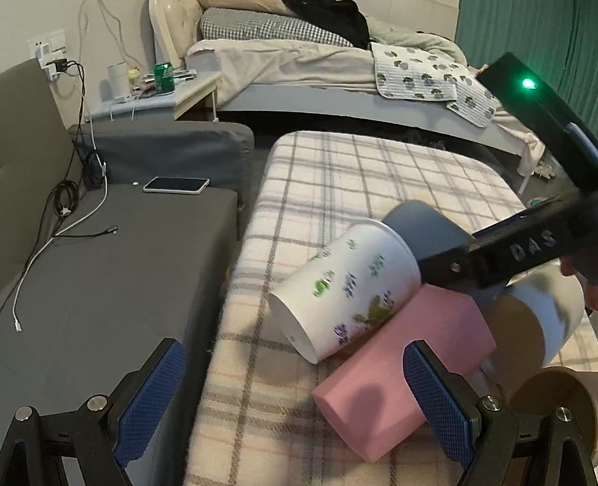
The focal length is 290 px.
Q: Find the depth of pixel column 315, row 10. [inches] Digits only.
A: 46.7
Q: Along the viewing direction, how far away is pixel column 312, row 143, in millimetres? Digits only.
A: 432
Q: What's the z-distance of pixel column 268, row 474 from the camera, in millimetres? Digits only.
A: 125
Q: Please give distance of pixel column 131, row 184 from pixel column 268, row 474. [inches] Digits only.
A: 30.4
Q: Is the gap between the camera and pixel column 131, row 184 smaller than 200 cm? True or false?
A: true
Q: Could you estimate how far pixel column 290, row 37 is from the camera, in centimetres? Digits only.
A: 118.9
